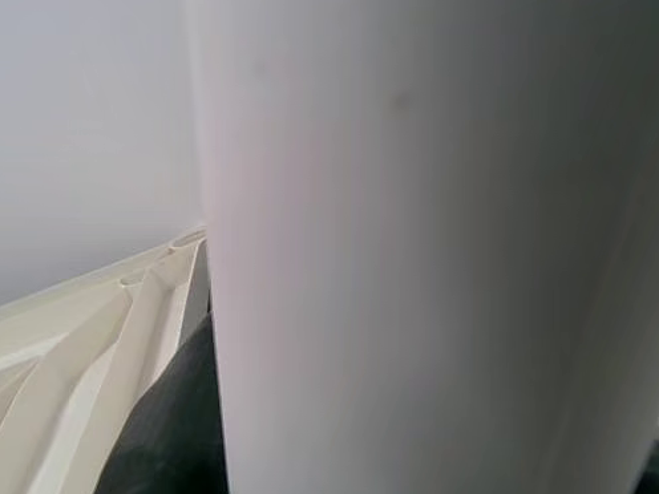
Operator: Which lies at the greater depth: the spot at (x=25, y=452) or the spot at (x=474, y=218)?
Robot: The spot at (x=25, y=452).
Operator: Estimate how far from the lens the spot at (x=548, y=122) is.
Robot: 45 mm.
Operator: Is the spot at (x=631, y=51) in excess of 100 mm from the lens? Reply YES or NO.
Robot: NO.
